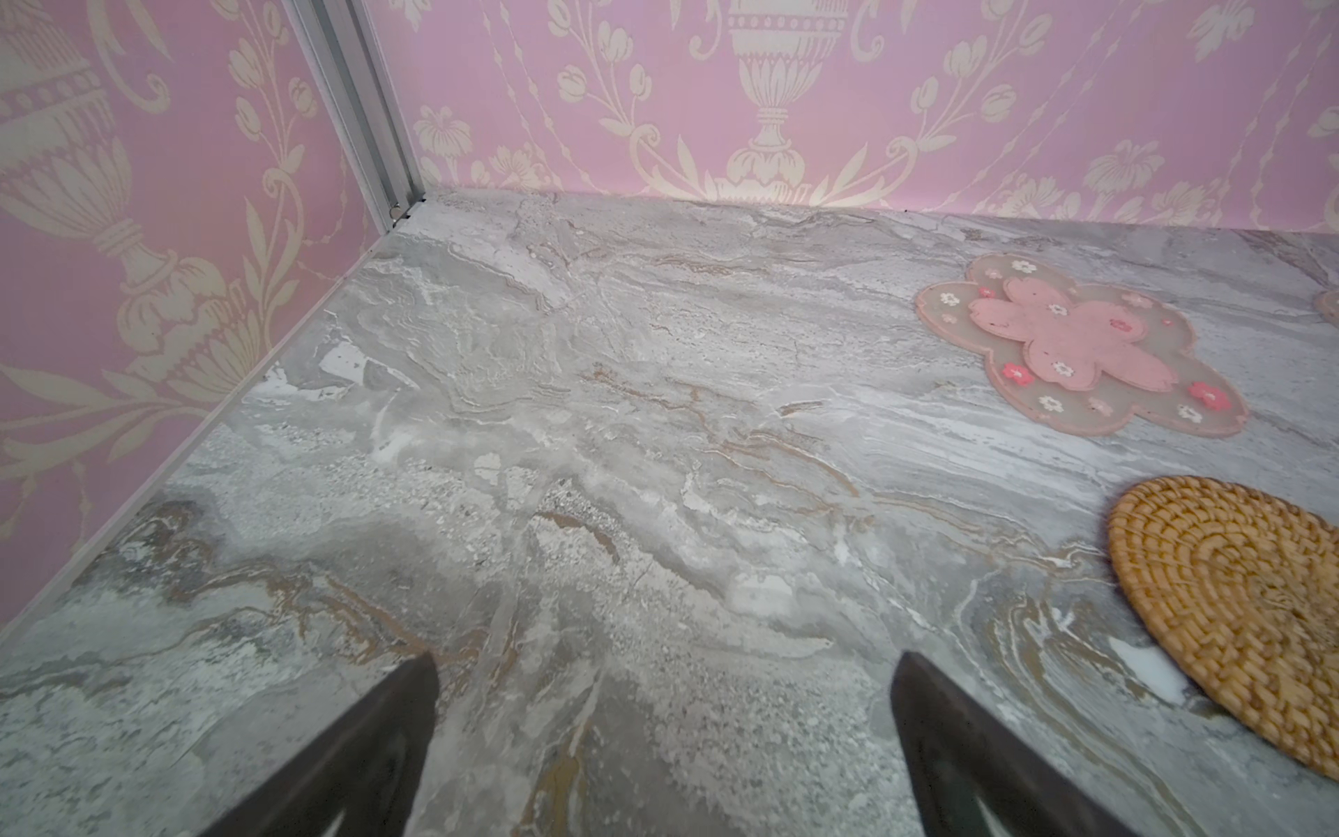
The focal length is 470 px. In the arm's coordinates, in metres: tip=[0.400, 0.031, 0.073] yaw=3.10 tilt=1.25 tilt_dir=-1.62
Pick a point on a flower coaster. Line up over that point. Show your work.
Flower coaster: at (1085, 350)
Spot straight below the gripper: (655, 754)
Offset right in the picture ≈ 0.237 m
Offset up in the picture ≈ 0.173 m
Picture right, in the arm's axes = (cos(yaw), sin(yaw)) = (cos(3.10), sin(3.10)) = (-0.999, 0.042)
Picture up, in the arm's axes = (-sin(yaw), cos(yaw)) = (-0.042, -0.999)
Move = offset right * picture right + offset up * picture up = 0.237 * (-0.999, 0.042) + 0.173 * (-0.042, -0.999) = (-0.244, -0.163) m
Goal = tip + move = (0.400, 0.031) + (-0.244, -0.163) = (0.156, -0.132) m
Distance to move = sqrt((-0.244)^2 + (-0.163)^2) = 0.293 m
Lined up already (within 0.02 m)? 0.293 >= 0.02, so no
